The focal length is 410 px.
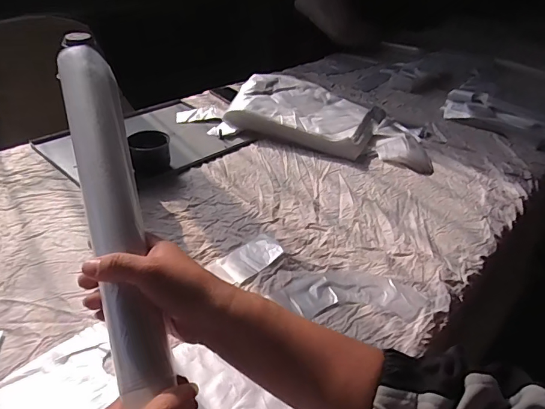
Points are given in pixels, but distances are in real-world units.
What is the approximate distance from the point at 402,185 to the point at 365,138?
0.18 metres

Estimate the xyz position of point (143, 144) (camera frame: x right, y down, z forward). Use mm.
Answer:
(-269, -125, 859)

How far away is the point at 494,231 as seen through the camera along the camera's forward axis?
2.570 feet

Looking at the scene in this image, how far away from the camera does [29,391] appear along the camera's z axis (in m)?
0.48

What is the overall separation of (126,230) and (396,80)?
1298mm

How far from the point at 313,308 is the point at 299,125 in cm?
53.7

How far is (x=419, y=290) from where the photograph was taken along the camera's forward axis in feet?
2.12

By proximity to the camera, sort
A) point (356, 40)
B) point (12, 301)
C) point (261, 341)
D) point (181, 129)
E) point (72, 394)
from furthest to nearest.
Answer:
point (356, 40), point (181, 129), point (12, 301), point (72, 394), point (261, 341)

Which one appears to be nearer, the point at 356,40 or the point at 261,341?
the point at 261,341

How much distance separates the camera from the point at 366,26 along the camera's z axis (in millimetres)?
1887

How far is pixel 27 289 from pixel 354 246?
1.713ft

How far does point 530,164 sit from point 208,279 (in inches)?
38.74

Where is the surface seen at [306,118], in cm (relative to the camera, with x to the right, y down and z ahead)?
(8.6, -21.6, 103.5)

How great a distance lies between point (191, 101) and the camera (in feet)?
4.09

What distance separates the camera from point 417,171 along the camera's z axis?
93.6 centimetres

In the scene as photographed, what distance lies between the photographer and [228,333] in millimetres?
302

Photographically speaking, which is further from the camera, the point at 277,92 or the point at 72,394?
the point at 277,92

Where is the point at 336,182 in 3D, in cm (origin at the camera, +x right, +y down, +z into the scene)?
(13.8, -4.8, 89.3)

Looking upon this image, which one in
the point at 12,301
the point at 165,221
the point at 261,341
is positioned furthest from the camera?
the point at 165,221

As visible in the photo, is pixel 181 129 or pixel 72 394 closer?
pixel 72 394

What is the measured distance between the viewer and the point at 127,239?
325 mm

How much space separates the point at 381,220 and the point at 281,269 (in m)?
0.24

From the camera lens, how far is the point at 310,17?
75.57 inches
